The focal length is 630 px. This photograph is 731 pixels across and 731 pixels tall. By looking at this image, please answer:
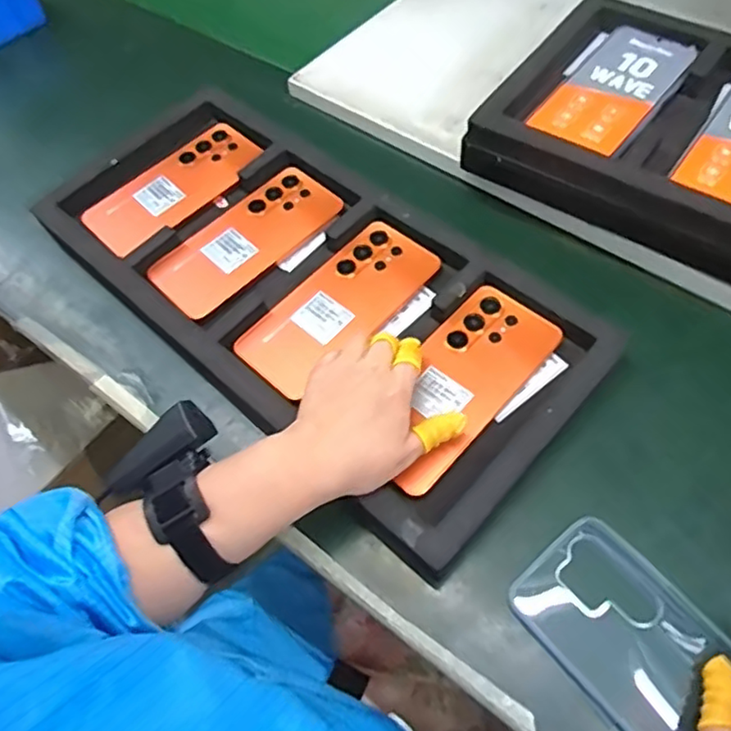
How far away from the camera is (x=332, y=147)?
0.60 metres

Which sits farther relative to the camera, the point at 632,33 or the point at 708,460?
the point at 632,33

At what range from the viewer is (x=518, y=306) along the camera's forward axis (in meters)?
0.48

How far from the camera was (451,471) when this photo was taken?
0.43 m

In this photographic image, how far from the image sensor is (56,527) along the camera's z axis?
363 millimetres

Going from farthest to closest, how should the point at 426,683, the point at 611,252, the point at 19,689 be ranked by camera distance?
the point at 426,683 > the point at 611,252 > the point at 19,689

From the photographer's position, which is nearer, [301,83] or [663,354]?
[663,354]

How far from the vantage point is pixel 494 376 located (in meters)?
0.46

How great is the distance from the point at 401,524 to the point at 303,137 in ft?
1.31

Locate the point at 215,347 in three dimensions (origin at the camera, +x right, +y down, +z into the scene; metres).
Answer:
(-0.114, -0.014, 0.482)

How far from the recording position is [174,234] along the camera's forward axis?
0.55m

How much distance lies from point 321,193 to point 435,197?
0.335 ft

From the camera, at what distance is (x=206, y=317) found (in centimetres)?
51.0

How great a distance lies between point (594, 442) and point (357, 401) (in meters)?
0.17

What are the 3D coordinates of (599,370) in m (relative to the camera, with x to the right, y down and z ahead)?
(0.163, 0.003, 0.441)

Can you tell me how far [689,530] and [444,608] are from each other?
0.17 m

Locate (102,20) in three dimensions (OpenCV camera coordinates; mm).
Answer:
(-306, -400, 733)

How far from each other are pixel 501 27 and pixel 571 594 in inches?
23.08

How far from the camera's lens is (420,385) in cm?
45.8

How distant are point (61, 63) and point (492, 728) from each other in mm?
840

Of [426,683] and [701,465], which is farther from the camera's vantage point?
[426,683]

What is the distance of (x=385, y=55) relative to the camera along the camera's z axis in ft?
2.24

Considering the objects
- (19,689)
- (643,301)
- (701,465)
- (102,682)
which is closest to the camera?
(19,689)
